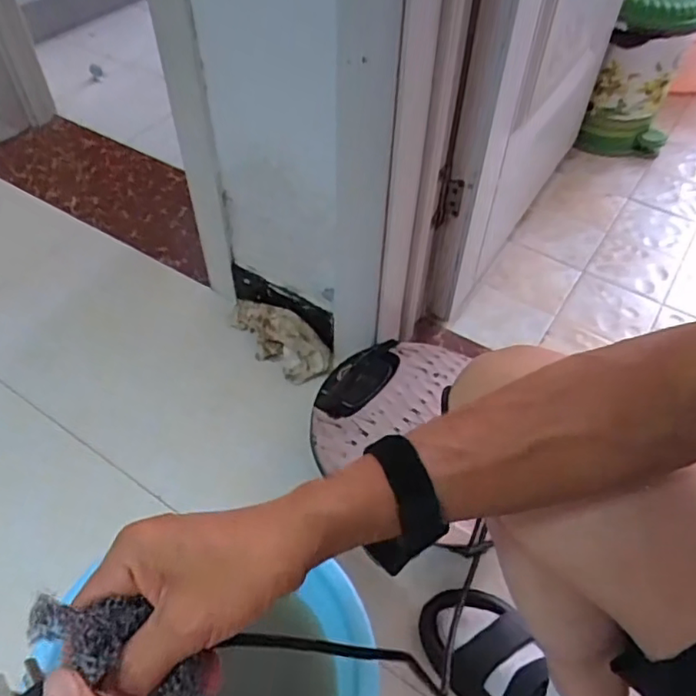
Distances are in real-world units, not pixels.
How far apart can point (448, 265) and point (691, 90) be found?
115.1 cm

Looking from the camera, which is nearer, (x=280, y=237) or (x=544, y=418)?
(x=544, y=418)

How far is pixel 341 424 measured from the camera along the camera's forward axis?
2.569 ft

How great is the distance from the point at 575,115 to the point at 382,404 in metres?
0.845

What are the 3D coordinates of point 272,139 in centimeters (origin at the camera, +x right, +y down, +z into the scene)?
(-9.9, -27.4, 78.7)

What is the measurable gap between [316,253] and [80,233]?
61.3cm

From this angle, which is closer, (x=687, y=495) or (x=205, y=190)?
(x=687, y=495)

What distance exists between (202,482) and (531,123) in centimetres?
78.3

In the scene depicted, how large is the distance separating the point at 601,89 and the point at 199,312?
1019mm

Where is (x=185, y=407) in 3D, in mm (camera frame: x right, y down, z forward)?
(-250, 92, 924)

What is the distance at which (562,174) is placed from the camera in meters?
1.331

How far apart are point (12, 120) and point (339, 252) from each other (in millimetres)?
999

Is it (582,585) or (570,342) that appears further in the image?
(570,342)

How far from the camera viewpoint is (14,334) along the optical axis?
3.333 ft

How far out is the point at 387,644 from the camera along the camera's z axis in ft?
2.368

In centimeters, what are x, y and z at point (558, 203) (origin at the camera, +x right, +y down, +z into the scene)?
(44.4, -30.6, 126.7)

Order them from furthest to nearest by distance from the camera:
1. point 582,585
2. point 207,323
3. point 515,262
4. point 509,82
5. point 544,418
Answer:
point 515,262, point 207,323, point 509,82, point 582,585, point 544,418

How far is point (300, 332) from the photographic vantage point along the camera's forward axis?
3.051 feet

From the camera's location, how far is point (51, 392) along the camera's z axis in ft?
3.093

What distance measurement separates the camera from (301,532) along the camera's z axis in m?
0.301

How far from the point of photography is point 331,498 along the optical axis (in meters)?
0.311

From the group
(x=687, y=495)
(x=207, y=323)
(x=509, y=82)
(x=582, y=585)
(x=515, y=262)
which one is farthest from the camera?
(x=515, y=262)

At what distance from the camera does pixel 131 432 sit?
90.4 cm
